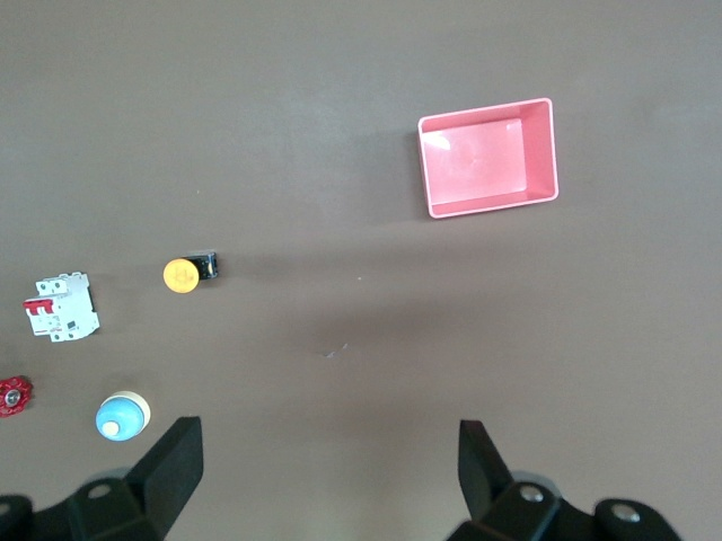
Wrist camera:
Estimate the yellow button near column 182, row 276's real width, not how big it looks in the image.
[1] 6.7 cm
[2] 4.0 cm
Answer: 2
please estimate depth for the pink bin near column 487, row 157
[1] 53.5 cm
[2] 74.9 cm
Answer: 1
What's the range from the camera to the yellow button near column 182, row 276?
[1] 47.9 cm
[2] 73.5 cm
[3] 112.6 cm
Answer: 1
